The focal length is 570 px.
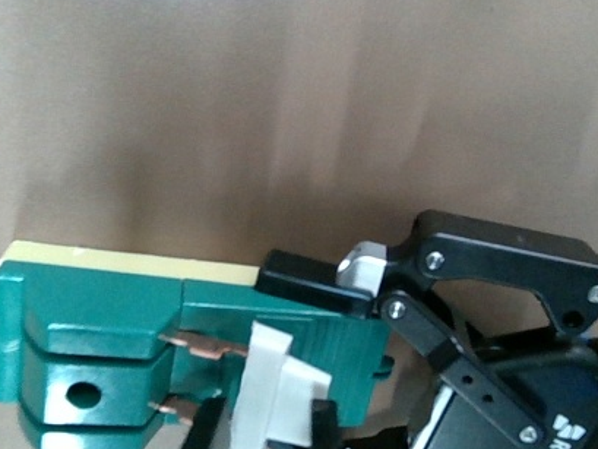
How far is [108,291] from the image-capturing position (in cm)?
15.6

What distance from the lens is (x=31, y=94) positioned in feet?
0.527

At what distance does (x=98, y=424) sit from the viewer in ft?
0.491

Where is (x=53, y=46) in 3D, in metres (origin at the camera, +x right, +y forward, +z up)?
(-0.068, 0.157, 0.049)

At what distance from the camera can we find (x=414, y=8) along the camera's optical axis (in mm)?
170

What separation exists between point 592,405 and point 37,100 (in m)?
0.187

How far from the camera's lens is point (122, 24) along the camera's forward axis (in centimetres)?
15.8

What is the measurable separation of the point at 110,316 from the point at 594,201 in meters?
0.171

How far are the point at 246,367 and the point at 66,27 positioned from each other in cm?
10.7

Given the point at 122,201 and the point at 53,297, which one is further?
the point at 122,201

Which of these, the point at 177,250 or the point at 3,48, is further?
the point at 177,250

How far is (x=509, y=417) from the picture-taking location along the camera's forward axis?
0.168 meters

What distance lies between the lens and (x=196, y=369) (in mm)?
166

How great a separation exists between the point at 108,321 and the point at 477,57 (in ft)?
0.443

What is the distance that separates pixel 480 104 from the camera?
0.606ft

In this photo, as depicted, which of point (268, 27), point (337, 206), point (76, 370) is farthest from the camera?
point (337, 206)

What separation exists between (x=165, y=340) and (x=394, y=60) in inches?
4.20

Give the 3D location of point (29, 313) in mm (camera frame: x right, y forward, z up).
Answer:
(-69, 145, -23)

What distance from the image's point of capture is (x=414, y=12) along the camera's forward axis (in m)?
0.171

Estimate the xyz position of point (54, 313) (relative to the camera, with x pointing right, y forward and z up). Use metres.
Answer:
(-0.062, 0.143, -0.022)

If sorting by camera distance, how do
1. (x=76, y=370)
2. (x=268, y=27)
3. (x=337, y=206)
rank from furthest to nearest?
(x=337, y=206) > (x=268, y=27) > (x=76, y=370)
